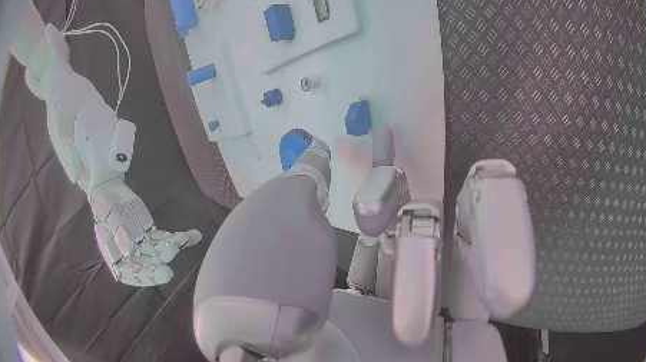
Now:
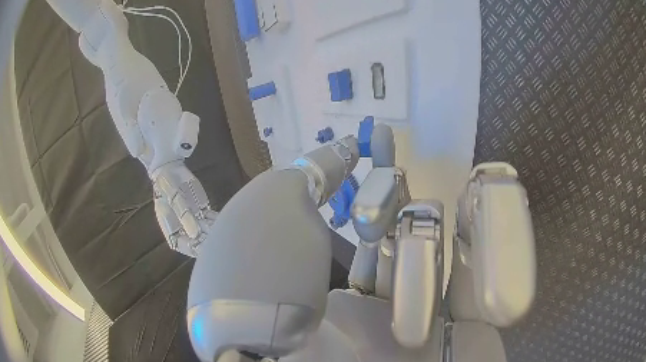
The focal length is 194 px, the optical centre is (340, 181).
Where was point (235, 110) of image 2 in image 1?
[183, 122]
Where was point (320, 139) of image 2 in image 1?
[266, 101]
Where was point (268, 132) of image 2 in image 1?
[214, 125]
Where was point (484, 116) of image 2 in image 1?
[444, 2]
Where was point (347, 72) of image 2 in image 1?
[286, 7]
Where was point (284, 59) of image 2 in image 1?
[222, 34]
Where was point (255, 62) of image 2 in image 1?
[195, 54]
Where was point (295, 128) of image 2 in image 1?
[241, 106]
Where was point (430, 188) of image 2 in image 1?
[398, 108]
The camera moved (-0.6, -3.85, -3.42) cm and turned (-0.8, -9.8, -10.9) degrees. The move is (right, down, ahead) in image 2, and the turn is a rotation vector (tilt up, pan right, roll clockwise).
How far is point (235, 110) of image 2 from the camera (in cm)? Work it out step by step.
Same point in image 1: (183, 122)
Lens distortion: too large to triangulate
Depth ≈ 52.2 cm
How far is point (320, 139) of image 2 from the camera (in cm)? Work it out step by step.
Same point in image 1: (266, 101)
Lens distortion: too large to triangulate
Depth ≈ 22.6 cm
